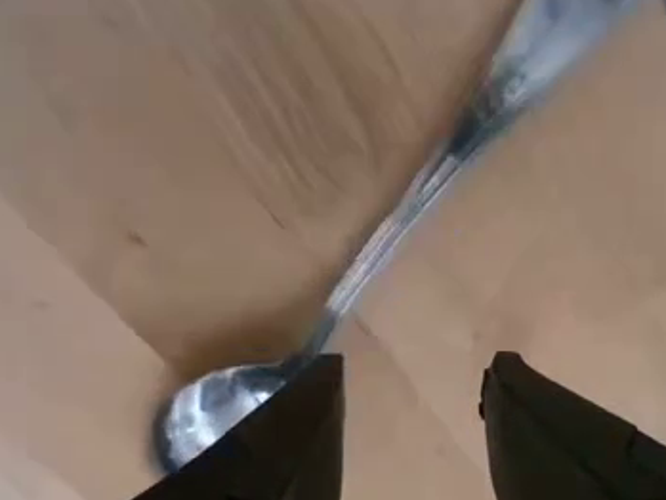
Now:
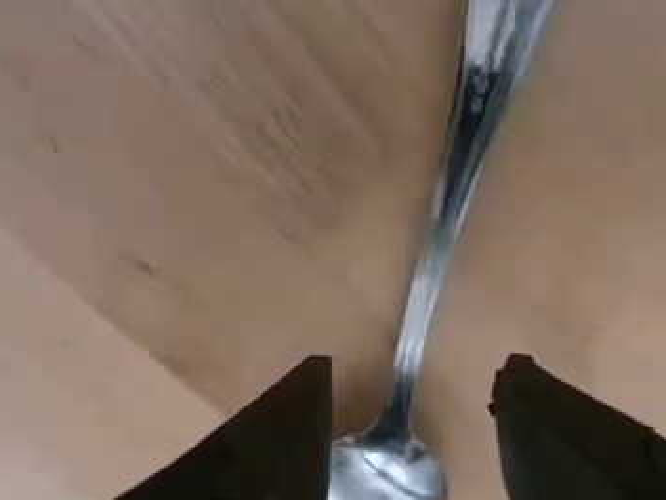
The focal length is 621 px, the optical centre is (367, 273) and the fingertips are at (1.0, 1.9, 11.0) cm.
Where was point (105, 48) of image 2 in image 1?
[131, 27]
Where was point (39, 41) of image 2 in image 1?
[65, 11]
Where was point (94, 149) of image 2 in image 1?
[103, 121]
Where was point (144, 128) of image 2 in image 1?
[156, 107]
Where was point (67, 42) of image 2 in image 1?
[95, 18]
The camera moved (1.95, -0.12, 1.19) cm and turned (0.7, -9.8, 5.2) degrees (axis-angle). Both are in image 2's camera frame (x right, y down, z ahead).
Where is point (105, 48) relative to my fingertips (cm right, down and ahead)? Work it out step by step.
Match in image 1: (131, 27)
Lens distortion: small
With the camera's turn undone = (131, 27) rotated by (-0.7, 9.8, -5.2) degrees = (227, 64)
Shift in x = 227 - 105 = 122 px
Pixels from centre = 227 - 367 = -140 px
Depth = (focal length * move right - pixels from centre * move ahead) / shift = (621 * 1.95 - (-140) * 1.19) / 122 = (1210.95 - (-166.6)) / 122 = 1377.55 / 122 = 11.3 cm
Right of the camera = (x - centre x) * depth / focal length = (105 - 367) * 11.3 / 621 = -4.8 cm
Down from the camera = (y - centre y) * depth / focal length = (48 - 273) * 11.3 / 621 = -4.1 cm
Offset = (right, down, depth) - fingertips = (-4.8, -4.1, 11.3) - (1.0, 1.9, 11.0) = (-5.8, -6.0, 0.3) cm
Between the fingers? no
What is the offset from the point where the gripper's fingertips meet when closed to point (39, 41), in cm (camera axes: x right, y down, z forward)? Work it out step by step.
Match in image 1: (65, 11)
Lens distortion: small
With the camera's turn undone = (65, 11) rotated by (-0.7, 9.8, -5.2) degrees = (168, 59)
Shift in x = 168 - 39 = 129 px
Pixels from centre = 168 - 367 = -199 px
Depth = (focal length * move right - pixels from centre * move ahead) / shift = (621 * 1.95 - (-199) * 1.19) / 129 = (1210.95 - (-236.81)) / 129 = 1447.76 / 129 = 11.2 cm
Right of the camera = (x - centre x) * depth / focal length = (39 - 367) * 11.2 / 621 = -5.9 cm
Down from the camera = (y - centre y) * depth / focal length = (41 - 273) * 11.2 / 621 = -4.2 cm
Offset = (right, down, depth) - fingertips = (-5.9, -4.2, 11.2) - (1.0, 1.9, 11.0) = (-6.9, -6.1, 0.2) cm
Between the fingers? no
